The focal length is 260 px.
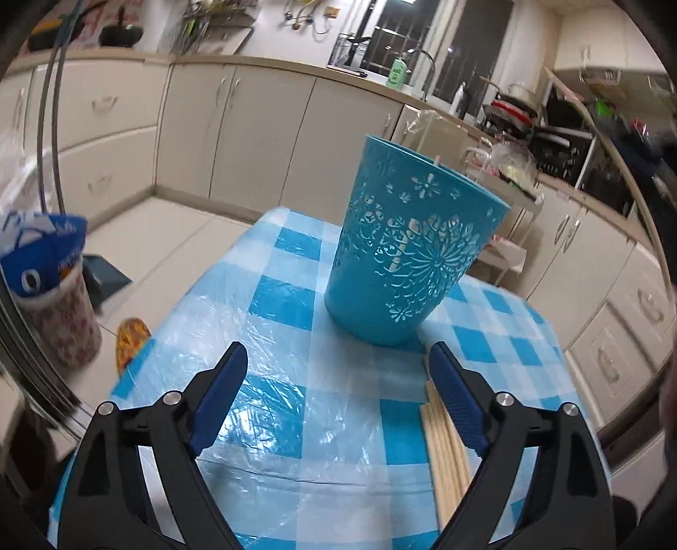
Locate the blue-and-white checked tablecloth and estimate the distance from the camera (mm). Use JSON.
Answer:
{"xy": [287, 296], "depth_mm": 259}

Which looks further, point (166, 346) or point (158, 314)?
point (158, 314)

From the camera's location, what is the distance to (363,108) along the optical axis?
0.95 meters

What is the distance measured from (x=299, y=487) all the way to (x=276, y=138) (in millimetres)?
1222

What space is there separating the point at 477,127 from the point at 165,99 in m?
1.93

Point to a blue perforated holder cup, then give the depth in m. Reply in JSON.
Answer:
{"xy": [405, 250], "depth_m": 0.186}

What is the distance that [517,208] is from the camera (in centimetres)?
107.6

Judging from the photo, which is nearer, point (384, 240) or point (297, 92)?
point (384, 240)

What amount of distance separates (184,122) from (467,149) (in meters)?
1.36

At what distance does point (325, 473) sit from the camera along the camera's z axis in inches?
5.16

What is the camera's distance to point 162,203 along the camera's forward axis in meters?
1.19

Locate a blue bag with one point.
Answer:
[46, 288]

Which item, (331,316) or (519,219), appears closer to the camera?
(331,316)

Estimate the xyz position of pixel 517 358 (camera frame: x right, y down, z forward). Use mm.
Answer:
(260, 120, 294)

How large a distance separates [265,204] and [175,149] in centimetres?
62.1

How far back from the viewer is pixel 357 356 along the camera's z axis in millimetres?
228

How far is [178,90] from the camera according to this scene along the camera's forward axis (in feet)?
2.92

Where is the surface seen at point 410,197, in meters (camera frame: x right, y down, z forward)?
(0.049, -0.053, 0.166)

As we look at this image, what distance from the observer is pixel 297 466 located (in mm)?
130

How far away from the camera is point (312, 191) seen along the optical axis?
1.17 meters
